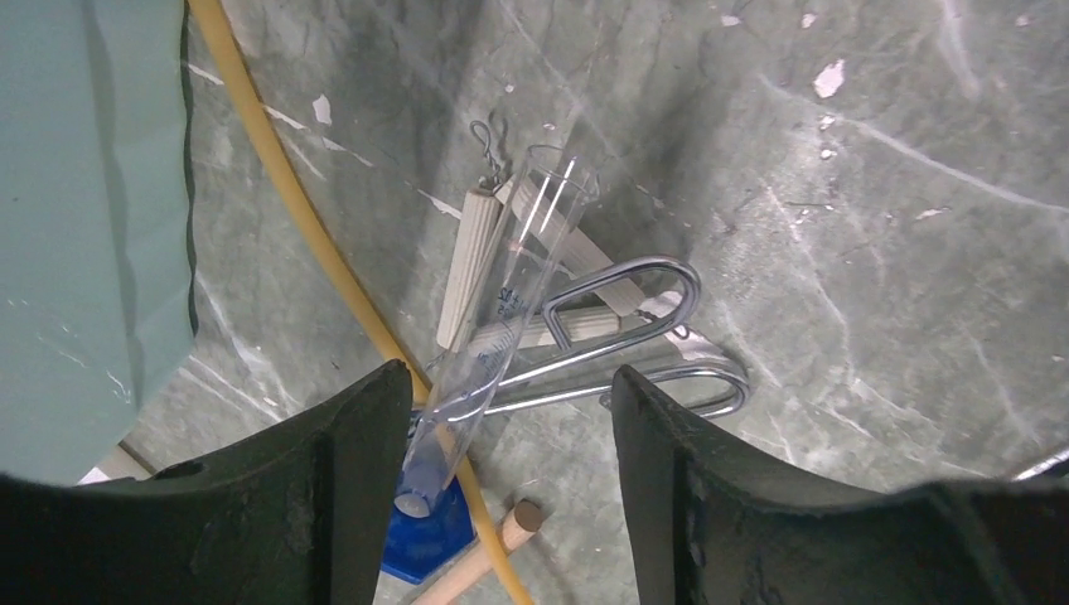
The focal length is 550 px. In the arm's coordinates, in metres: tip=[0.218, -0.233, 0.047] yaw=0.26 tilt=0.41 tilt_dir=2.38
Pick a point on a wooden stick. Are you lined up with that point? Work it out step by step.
Wooden stick: at (521, 523)
Spot straight below the gripper: (542, 296)
Offset right in the image: about -0.006 m
Offset up in the image: about -0.113 m
Image right, in the arm's axes = (cos(yaw), sin(yaw)) = (cos(0.26), sin(0.26)) = (0.966, 0.257)
Image up, in the arm's axes = (-sin(yaw), cos(yaw)) = (-0.257, 0.966)
Move = offset right * image right + offset up * image up = -0.006 * (0.966, 0.257) + (-0.113) * (-0.257, 0.966) = (0.023, -0.111) m
Goal = tip + move = (0.218, -0.233) + (0.023, -0.111) = (0.241, -0.344) m
Distance to move = sqrt(0.023^2 + (-0.111)^2) = 0.113 m
Lined up (within 0.02 m)? 0.113 >= 0.02, so no
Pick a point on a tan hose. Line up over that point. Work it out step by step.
Tan hose: at (328, 251)
Spot straight below the gripper: (542, 296)
Offset right in the image: about -0.077 m
Offset up in the image: about 0.009 m
Image right, in the arm's axes = (cos(yaw), sin(yaw)) = (cos(0.26), sin(0.26)) = (0.966, 0.257)
Image up, in the arm's axes = (-sin(yaw), cos(yaw)) = (-0.257, 0.966)
Move = offset right * image right + offset up * image up = -0.077 * (0.966, 0.257) + 0.009 * (-0.257, 0.966) = (-0.077, -0.011) m
Goal = tip + move = (0.218, -0.233) + (-0.077, -0.011) = (0.141, -0.244) m
Distance to move = sqrt((-0.077)^2 + (-0.011)^2) = 0.078 m
Lined up before moving (within 0.02 m)? 0.078 >= 0.02, so no
